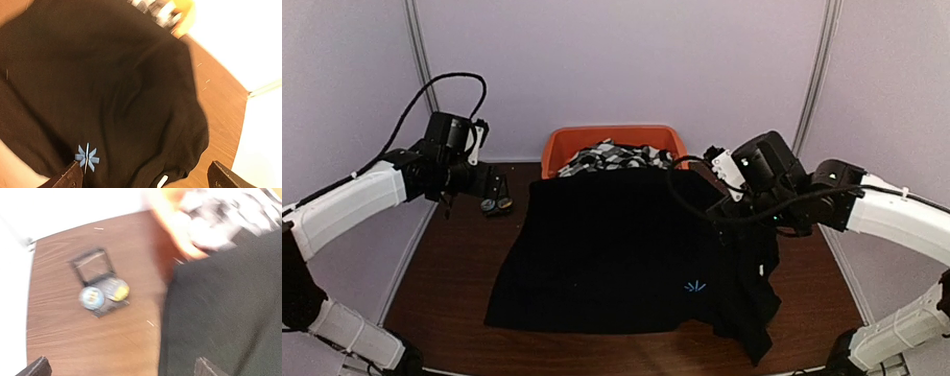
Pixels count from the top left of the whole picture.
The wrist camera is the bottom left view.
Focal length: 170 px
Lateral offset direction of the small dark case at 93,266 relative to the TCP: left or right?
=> left
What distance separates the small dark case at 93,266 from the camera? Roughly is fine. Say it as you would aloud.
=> thirty-three centimetres
